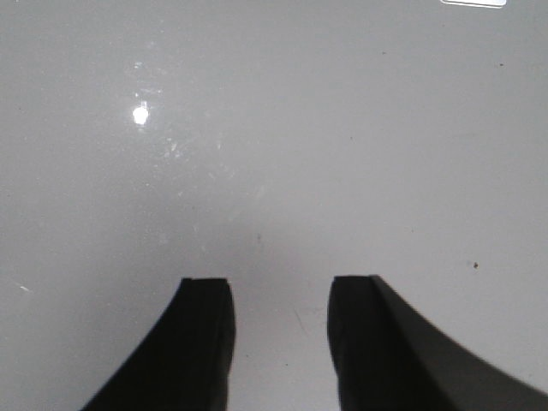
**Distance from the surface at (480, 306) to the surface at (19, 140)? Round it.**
Somewhere around 34 cm.

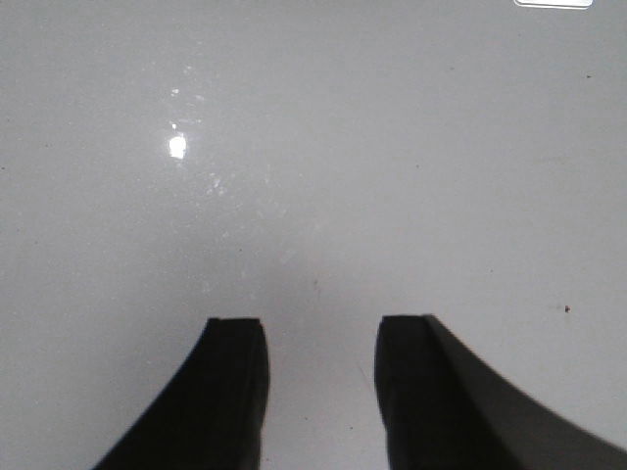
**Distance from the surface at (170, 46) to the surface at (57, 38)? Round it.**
Somewhere around 8 cm.

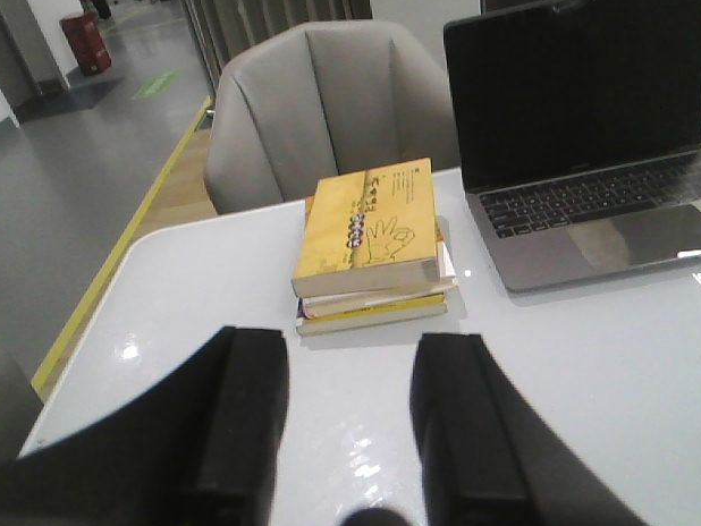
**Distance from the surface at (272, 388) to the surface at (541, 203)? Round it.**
Somewhere around 63 cm.

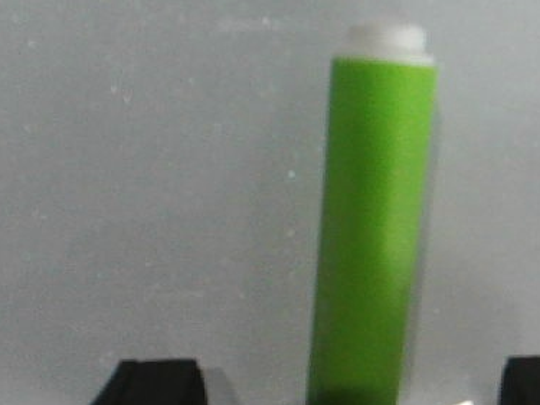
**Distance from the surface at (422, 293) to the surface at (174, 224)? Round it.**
Somewhere around 4 cm.

